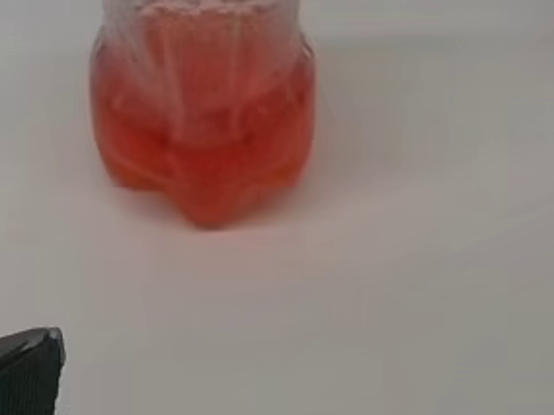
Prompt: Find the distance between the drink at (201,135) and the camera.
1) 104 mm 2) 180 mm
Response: 2)

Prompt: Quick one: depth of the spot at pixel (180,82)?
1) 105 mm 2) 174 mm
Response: 2)

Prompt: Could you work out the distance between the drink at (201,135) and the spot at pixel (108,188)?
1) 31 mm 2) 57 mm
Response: 1)

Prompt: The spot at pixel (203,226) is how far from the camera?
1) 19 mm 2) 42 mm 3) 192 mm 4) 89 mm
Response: 3)

